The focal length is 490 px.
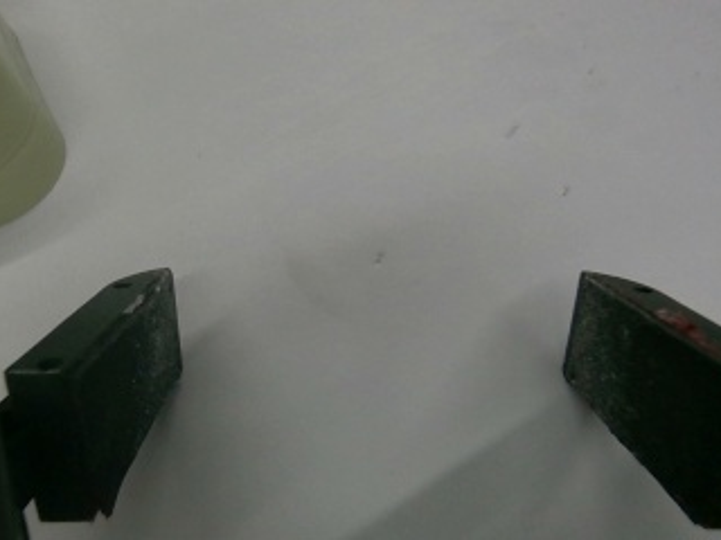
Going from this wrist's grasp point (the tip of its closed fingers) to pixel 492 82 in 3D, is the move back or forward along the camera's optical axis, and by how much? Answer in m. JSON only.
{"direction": "forward", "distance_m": 0.029}

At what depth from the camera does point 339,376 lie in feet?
0.324

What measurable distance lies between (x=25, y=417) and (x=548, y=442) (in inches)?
3.45

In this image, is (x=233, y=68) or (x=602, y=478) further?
(x=233, y=68)

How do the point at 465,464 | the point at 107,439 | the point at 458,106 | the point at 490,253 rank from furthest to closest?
the point at 458,106, the point at 490,253, the point at 465,464, the point at 107,439

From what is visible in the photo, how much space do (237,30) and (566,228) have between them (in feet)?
0.364

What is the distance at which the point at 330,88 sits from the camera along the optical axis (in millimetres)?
137

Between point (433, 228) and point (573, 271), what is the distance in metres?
0.033

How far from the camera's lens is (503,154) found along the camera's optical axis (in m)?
0.130

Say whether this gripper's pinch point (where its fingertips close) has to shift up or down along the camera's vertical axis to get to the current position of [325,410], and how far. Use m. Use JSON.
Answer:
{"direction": "down", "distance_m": 0.021}

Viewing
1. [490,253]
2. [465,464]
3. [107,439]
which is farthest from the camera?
[490,253]

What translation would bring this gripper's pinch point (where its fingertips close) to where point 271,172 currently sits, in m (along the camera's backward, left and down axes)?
(-0.009, 0.024, -0.031)

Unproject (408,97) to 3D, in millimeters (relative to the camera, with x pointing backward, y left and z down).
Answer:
(-137, -13, -48)

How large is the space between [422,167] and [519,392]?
0.059 metres

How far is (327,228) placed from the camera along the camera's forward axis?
0.115 m

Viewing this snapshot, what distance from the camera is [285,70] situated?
0.139m

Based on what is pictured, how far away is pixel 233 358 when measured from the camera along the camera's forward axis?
0.324ft

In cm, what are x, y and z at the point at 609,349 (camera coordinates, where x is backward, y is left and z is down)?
(-8.1, -4.0, 1.3)

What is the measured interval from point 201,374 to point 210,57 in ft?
0.313

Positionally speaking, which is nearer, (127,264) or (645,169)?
(127,264)

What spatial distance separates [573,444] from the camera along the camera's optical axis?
96mm

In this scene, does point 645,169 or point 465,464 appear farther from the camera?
point 645,169

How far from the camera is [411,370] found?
3.96 inches

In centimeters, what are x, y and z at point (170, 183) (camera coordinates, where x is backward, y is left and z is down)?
(-11.8, 4.8, -2.2)

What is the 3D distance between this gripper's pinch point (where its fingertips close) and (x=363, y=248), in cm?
1.1

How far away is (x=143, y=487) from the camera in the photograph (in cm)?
8.6

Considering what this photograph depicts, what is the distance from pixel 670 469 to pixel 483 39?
4.98 inches
